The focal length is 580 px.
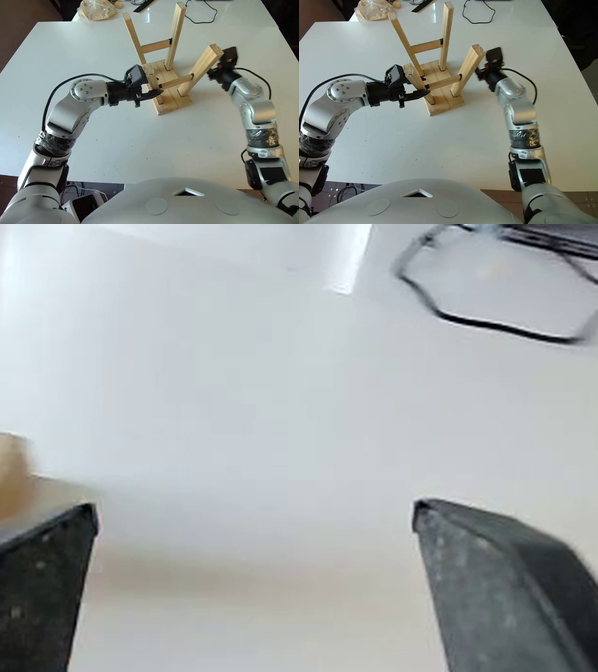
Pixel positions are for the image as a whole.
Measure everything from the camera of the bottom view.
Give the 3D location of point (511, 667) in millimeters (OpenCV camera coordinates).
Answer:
(25, 26, 69)

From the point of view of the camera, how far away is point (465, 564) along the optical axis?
85 millimetres

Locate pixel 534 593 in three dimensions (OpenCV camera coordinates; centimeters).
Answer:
(2.6, 1.6, 6.6)

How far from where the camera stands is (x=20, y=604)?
0.235 feet

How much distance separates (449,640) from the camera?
3.52 inches

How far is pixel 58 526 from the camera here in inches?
3.40

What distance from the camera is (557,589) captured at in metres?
0.066

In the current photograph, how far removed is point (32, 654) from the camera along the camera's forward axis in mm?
74

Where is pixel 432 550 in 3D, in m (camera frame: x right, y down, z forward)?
(0.023, 0.017, 0.099)

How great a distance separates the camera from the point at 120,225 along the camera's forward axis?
477mm

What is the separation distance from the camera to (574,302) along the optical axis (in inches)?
20.31

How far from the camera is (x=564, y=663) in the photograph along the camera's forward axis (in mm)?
59
